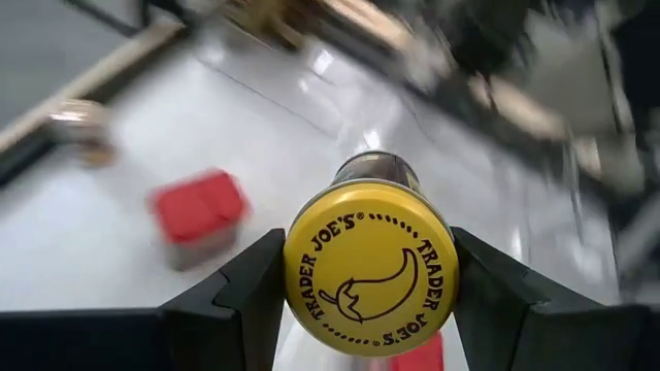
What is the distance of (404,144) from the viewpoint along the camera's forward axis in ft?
1.60

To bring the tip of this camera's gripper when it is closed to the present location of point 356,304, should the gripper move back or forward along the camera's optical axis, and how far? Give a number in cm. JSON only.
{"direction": "back", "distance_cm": 2.2}

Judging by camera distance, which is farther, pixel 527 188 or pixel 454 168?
pixel 527 188

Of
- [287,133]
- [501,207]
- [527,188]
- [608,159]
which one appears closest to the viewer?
[287,133]

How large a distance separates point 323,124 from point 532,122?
15.13 inches

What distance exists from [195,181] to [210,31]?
28.7 centimetres

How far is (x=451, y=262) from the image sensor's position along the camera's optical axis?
0.09m

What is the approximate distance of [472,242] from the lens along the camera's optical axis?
9.0 cm

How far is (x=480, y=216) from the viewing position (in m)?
0.47

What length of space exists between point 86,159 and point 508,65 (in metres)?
0.54

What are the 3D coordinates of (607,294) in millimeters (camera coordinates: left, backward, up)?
(-407, -487, -156)

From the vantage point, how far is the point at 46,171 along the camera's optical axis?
12.19 inches

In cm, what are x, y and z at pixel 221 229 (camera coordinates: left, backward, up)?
(8.9, -26.8, -3.3)

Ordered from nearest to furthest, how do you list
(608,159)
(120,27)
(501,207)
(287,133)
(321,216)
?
(321,216) < (287,133) < (501,207) < (608,159) < (120,27)

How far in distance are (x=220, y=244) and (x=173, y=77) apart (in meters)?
0.24

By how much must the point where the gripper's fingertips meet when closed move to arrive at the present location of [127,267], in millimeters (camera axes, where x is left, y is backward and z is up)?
(193, -186, -52)

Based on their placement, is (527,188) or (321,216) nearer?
(321,216)

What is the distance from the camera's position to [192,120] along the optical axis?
39.0 centimetres

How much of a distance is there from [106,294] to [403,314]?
0.29 metres

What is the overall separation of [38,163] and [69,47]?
4.731ft

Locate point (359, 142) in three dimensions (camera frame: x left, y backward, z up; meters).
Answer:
(-0.037, -0.460, 0.063)

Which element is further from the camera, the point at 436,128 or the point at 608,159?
the point at 608,159

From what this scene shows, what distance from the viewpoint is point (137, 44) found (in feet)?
1.33

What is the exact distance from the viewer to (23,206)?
0.950 feet

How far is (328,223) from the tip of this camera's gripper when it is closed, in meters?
0.03

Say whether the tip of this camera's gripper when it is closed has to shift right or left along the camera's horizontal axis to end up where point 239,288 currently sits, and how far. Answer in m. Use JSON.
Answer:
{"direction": "left", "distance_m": 0.029}

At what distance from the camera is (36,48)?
1.31 m
